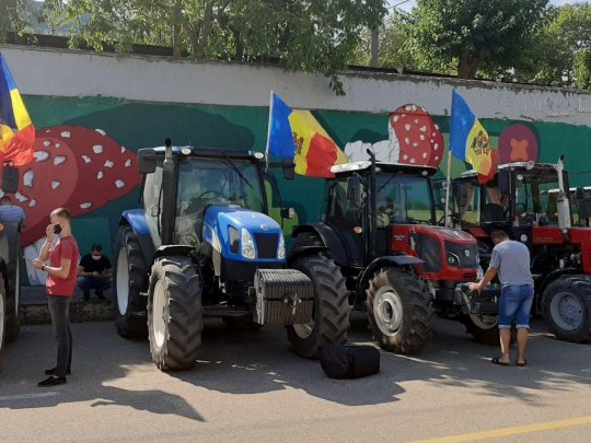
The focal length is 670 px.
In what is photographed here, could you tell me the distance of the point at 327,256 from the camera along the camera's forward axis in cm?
792

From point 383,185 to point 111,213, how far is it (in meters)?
5.60

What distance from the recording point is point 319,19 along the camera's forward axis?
13.4m

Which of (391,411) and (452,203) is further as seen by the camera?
(452,203)

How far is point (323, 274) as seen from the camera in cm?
725

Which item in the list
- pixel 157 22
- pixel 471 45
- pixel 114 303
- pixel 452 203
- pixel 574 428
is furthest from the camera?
pixel 471 45

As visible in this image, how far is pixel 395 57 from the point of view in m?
29.7

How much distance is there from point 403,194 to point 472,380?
3.21m

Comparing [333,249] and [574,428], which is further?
[333,249]

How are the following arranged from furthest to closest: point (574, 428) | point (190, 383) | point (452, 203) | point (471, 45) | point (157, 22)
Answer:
point (471, 45) → point (157, 22) → point (452, 203) → point (190, 383) → point (574, 428)

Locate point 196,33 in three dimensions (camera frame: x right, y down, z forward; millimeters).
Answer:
(-2053, -3901, 13897)

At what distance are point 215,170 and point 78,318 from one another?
3543 mm

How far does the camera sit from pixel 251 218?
292 inches

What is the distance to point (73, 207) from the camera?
12034 millimetres

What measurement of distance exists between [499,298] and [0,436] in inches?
219

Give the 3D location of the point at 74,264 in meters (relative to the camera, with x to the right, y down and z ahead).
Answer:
(-2.12, 0.41, 6.41)

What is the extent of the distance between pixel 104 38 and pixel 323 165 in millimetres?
5750

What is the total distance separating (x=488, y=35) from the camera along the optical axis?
2133 cm

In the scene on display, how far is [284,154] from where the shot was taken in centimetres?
897

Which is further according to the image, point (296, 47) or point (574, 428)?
point (296, 47)

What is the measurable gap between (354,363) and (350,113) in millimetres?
8714

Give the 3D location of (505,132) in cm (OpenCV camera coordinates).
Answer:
(498, -211, 1625)

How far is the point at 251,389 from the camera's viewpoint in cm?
629
